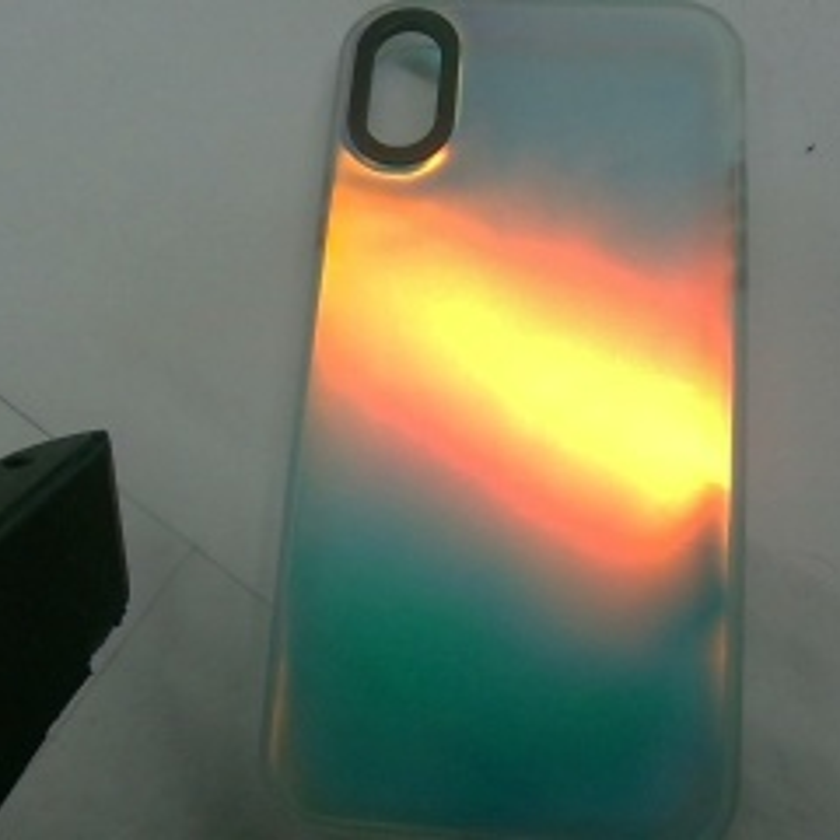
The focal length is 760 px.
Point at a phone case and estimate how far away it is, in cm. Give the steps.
Location: (526, 435)
Edge pixels: (301, 417), (735, 420)
Span in pixels = √((735 − 301)² + (420 − 417)²) = 434 px
Actual span ≈ 7.7 cm
Depth = focal length × actual span / span in pixels = 760 × 7.7 / 434 = 13.5 cm
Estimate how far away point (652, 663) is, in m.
0.126
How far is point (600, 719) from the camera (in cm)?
12.4
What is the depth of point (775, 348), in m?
0.136
